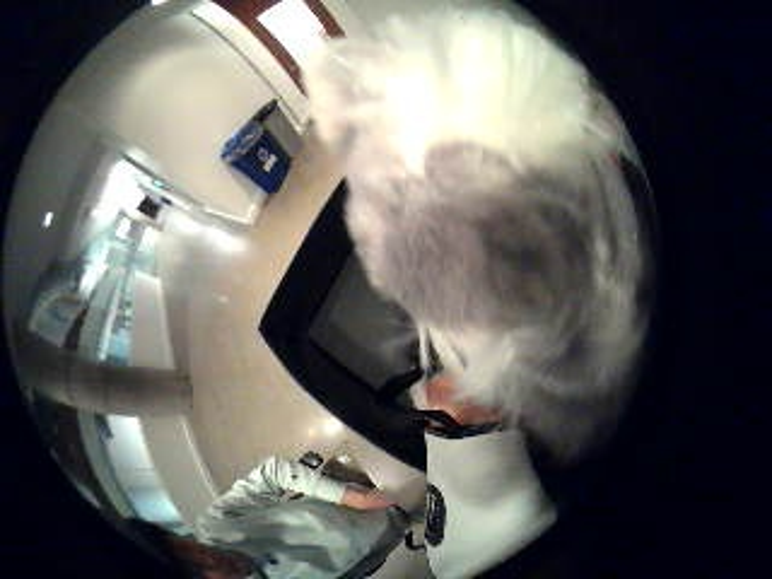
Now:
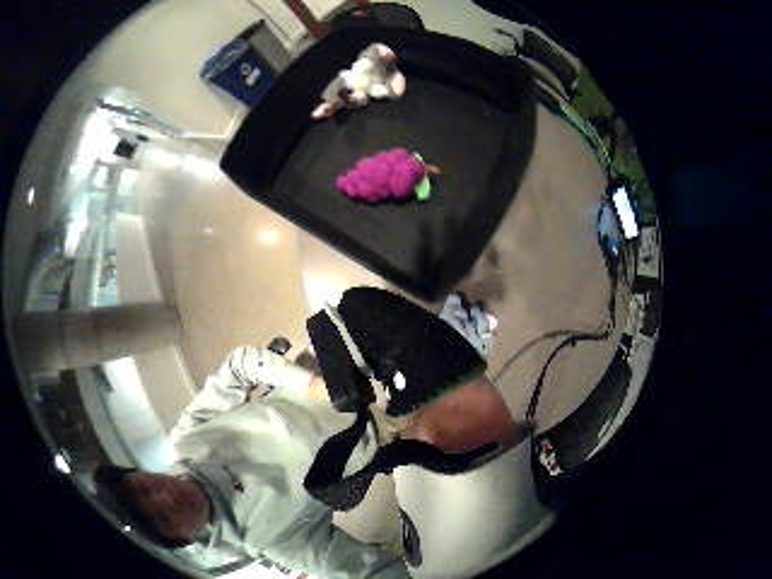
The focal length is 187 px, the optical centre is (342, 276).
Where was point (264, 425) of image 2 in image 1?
[297, 522]
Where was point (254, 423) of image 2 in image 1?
[288, 520]
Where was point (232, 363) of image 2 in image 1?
[265, 471]
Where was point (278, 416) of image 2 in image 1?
[311, 516]
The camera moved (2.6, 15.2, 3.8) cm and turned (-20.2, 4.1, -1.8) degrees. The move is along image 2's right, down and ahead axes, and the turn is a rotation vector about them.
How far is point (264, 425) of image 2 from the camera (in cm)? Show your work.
Same point in image 1: (297, 522)
Lens distortion: too large to triangulate
Estimated depth ≈ 32.9 cm
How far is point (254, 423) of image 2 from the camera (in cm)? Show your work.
Same point in image 1: (288, 520)
Lens distortion: too large to triangulate
Estimated depth ≈ 32.6 cm
